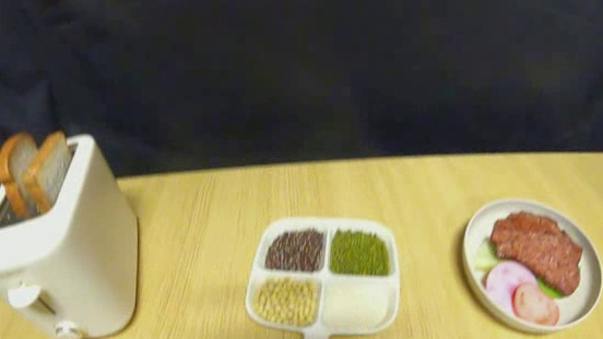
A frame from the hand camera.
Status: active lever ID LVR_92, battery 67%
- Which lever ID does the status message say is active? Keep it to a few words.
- LVR_92
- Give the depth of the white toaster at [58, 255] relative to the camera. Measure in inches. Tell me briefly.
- It's about 8.7 inches away.
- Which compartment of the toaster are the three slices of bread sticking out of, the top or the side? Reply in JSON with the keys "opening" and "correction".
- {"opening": "top", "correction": "Only two slices of bread are visible, not three."}
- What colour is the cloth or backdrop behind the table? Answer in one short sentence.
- The backdrop is a very dark, nearly black colour.
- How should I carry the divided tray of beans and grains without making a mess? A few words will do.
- Keep it level, move slowly
